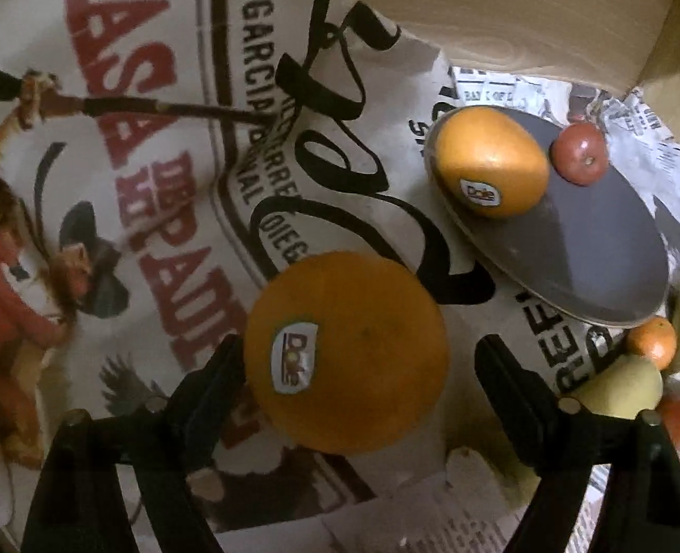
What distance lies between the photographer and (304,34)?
0.107m

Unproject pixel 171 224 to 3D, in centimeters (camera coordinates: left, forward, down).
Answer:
(8.2, 14.0, -2.4)

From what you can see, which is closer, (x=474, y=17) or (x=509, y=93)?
(x=474, y=17)

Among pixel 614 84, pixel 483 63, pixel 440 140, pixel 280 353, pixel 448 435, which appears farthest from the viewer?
pixel 614 84

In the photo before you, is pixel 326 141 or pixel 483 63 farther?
pixel 483 63

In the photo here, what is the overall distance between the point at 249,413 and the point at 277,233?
85 millimetres

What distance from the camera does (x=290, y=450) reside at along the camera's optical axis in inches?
4.23

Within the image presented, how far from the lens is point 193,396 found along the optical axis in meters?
0.075

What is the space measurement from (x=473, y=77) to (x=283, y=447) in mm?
309

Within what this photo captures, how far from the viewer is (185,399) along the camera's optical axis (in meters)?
0.074

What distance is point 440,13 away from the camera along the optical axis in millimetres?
183

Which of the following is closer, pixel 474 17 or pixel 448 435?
pixel 448 435

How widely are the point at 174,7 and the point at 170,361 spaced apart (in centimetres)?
13.5

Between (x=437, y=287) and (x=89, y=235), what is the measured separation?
164 millimetres

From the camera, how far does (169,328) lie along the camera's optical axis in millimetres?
127

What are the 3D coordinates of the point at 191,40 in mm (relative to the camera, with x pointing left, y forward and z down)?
(55, 82, -82)

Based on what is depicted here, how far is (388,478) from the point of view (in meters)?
0.104

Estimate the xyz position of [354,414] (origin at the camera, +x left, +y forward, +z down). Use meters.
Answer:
(-0.003, 0.078, 0.036)

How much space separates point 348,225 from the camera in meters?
0.159

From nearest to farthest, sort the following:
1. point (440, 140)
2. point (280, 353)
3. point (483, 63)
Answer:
point (280, 353)
point (440, 140)
point (483, 63)

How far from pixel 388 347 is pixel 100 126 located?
132 millimetres

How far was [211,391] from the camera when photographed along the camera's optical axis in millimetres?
80

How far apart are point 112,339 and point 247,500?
0.092 metres
